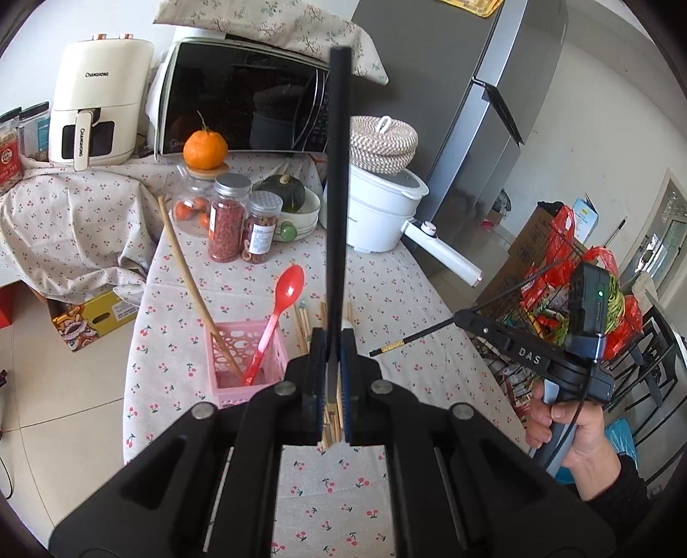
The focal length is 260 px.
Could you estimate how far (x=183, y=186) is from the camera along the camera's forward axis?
422 mm

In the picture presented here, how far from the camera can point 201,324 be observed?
1.087 ft

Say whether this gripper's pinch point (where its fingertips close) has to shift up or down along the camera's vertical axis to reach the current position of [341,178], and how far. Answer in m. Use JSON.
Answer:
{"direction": "up", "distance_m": 0.058}

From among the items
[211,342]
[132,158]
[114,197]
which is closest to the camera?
[211,342]

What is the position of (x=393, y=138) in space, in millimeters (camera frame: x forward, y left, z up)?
(461, -119, 256)

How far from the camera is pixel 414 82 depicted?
60.1 centimetres

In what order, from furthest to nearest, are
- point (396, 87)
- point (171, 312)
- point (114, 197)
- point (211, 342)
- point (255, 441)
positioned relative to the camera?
point (396, 87)
point (114, 197)
point (171, 312)
point (211, 342)
point (255, 441)

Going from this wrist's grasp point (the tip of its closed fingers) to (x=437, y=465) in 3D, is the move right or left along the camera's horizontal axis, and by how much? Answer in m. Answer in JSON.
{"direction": "right", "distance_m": 0.025}

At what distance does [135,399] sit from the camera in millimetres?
215

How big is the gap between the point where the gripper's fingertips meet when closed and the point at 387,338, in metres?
0.324

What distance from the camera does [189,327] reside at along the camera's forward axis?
320 mm

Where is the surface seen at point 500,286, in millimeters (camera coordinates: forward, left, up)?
(1072, -800, -79)

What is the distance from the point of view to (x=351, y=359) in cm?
9.4

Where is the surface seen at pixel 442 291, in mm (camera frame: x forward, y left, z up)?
(1165, -521, -102)

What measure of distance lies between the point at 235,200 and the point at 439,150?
55.4cm

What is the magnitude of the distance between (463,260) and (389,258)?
180mm

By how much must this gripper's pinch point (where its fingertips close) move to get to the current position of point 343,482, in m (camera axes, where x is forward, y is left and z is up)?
(0.098, -0.013, -0.207)

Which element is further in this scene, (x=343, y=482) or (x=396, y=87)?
(x=396, y=87)

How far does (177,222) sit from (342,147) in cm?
51.4

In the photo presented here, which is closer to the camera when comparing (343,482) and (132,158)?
(343,482)

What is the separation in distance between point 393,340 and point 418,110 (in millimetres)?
625

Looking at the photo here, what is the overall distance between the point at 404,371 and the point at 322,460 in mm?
197

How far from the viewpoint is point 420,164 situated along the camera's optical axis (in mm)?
679

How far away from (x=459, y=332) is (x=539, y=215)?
0.866 m

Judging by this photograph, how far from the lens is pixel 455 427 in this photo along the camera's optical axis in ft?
0.190

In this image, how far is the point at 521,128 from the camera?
0.777 m

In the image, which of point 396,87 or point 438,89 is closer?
point 438,89
